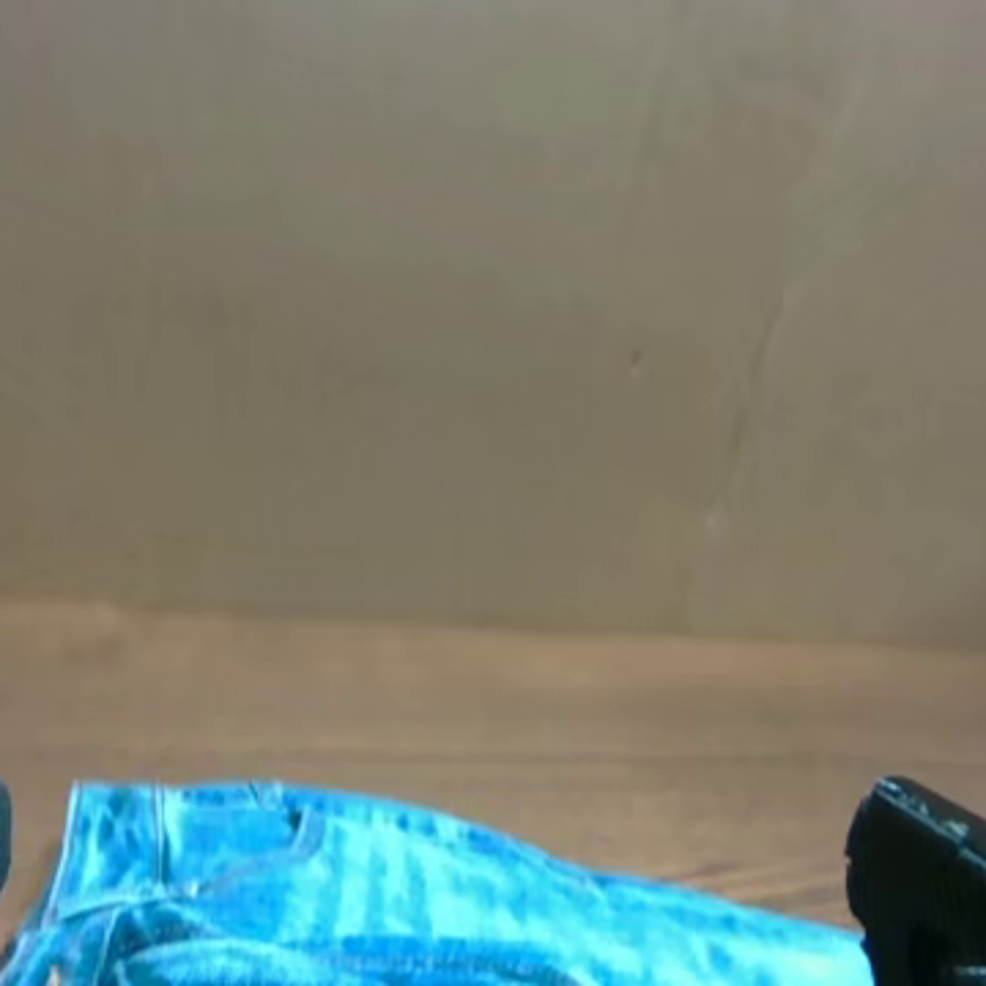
**Must the jaws be moved left so they line up with the denim at (149, 918)?**
Yes

**In this picture, how far from the camera is the denim at (149, 918)?**
About 11.3 inches

**I'm the arm. In my wrist camera, how far is the denim at (149, 918) above or below where I'm pointing?**
7.0 inches down

